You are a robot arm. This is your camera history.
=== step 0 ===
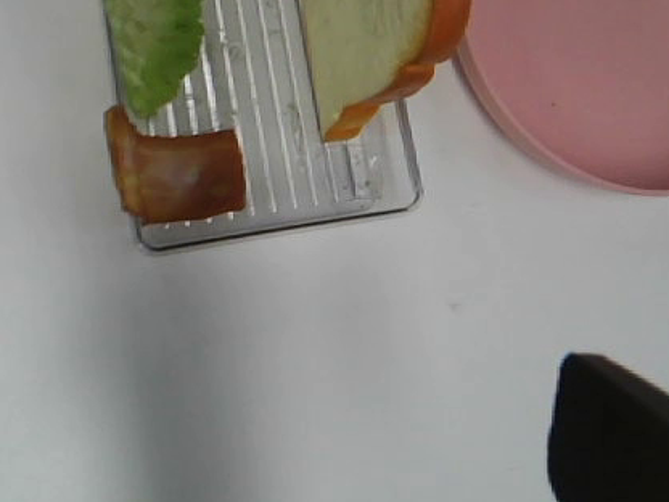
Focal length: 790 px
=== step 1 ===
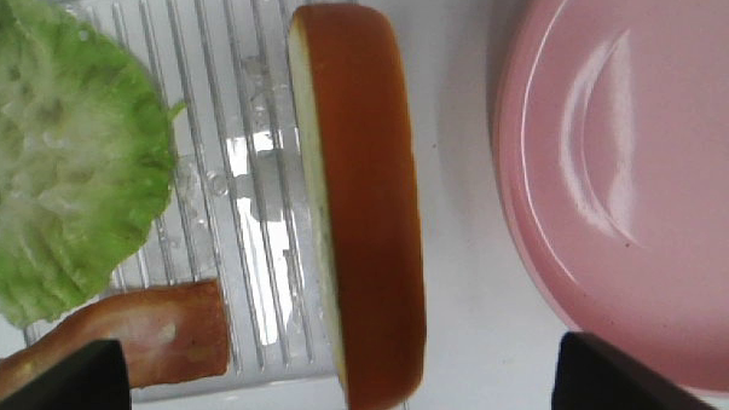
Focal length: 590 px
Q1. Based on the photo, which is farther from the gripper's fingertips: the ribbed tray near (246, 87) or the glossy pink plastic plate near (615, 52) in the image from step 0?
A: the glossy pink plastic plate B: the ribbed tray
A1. A: the glossy pink plastic plate

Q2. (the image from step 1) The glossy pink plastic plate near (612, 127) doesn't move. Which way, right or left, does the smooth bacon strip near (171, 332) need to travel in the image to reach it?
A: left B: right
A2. B: right

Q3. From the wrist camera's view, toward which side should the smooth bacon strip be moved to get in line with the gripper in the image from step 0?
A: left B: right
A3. B: right

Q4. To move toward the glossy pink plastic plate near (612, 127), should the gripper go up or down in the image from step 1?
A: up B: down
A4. A: up

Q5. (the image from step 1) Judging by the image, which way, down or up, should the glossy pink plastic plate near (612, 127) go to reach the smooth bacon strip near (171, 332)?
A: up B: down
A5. B: down

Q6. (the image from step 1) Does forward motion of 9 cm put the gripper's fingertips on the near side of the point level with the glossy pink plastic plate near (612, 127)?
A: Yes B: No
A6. A: Yes

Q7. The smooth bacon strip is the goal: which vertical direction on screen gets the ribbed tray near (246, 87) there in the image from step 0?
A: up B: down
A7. B: down

